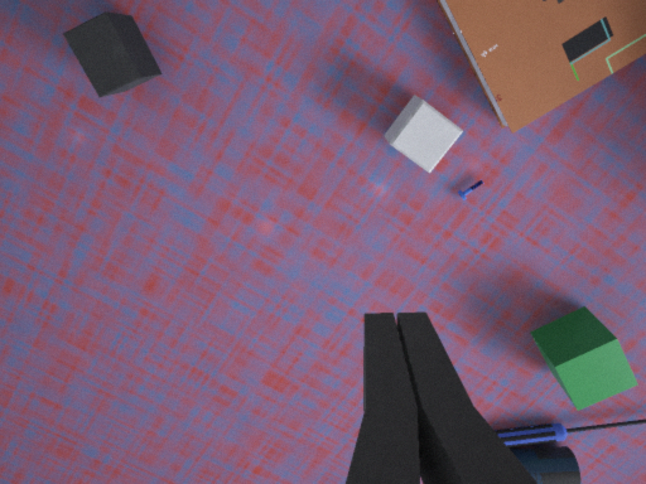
the screwdriver located at [548, 432] depth value: 15.4 inches.
pixel [611, 251] depth value: 13.6 inches.
pixel [18, 187] depth value: 13.0 inches.
the bolt located at [469, 189] depth value: 12.7 inches.
the cube located at [422, 134] depth value: 11.2 inches.
the battery located at [550, 464] depth value: 15.2 inches.
closer to viewer pixel [135, 400] vs the block located at [112, 53]: The block located at [112, 53].
pixel [109, 429] distance to camera: 16.0 inches.
